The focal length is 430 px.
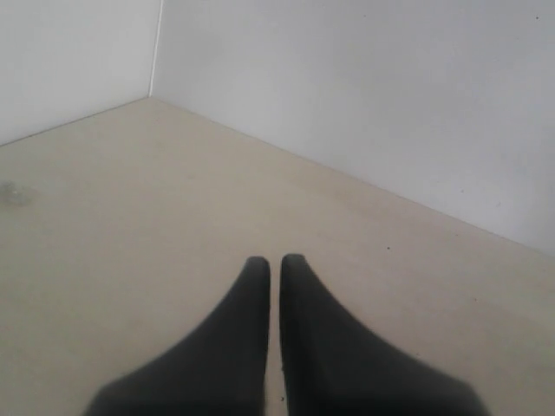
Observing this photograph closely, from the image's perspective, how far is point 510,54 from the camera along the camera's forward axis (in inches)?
21.31

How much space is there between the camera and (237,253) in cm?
43.7

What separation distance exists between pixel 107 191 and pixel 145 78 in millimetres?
316

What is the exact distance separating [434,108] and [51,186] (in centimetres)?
49.0

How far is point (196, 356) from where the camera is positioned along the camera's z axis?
0.218ft

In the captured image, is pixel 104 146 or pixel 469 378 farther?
pixel 104 146

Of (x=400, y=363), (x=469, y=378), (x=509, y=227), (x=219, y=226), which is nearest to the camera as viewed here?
(x=400, y=363)

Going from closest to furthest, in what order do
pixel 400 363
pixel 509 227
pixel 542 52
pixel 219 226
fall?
pixel 400 363 → pixel 219 226 → pixel 542 52 → pixel 509 227

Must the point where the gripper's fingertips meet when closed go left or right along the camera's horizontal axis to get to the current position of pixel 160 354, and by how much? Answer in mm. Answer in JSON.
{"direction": "left", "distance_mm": 85}

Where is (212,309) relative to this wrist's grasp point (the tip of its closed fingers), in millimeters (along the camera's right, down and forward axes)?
(-55, 71, 242)

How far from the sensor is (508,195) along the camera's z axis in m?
0.608

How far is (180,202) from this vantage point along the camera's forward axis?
0.490 metres

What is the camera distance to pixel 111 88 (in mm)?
654

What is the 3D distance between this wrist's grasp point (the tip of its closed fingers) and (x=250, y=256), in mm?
322

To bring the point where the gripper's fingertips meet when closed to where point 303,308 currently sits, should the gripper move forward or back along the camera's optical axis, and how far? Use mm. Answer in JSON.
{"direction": "back", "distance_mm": 34}

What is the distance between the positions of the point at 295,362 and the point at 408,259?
1.527 ft

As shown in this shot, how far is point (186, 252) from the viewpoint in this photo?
416 millimetres

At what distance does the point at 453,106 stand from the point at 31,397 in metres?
0.563

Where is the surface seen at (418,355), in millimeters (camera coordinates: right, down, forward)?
(126, 148, 381)

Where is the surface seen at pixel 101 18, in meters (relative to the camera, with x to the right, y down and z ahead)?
(-0.234, -0.227, 0.575)

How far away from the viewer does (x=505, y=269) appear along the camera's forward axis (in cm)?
55.9

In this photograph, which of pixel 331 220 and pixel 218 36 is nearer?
pixel 331 220

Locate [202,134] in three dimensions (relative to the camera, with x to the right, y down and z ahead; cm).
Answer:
(-11.6, -8.5, 67.3)

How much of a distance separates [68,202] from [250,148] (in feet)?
0.996

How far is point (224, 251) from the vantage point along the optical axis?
0.432 m

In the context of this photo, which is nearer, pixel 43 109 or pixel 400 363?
pixel 400 363

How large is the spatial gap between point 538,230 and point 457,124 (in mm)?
193
